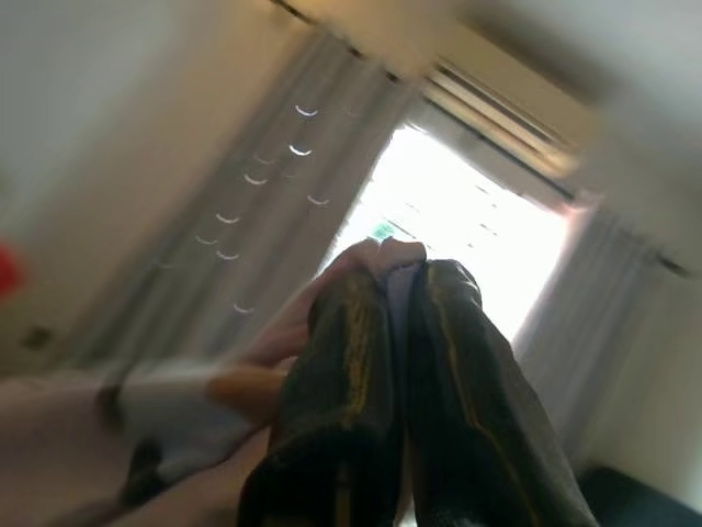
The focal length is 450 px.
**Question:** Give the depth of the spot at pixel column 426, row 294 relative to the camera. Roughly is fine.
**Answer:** Estimated at 3 inches.

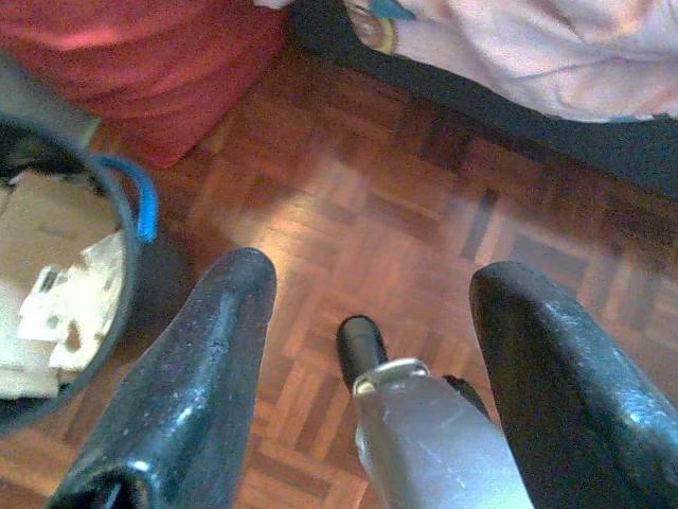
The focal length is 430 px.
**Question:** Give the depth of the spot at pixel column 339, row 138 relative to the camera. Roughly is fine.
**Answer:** Estimated at 28 inches.

